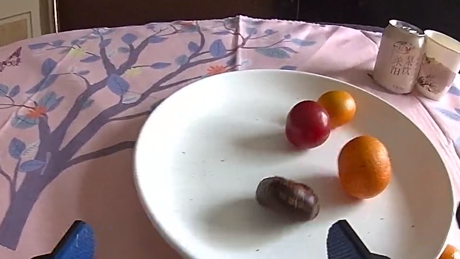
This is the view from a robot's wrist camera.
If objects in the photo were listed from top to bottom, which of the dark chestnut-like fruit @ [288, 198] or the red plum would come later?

the dark chestnut-like fruit

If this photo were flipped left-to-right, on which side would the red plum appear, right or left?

left

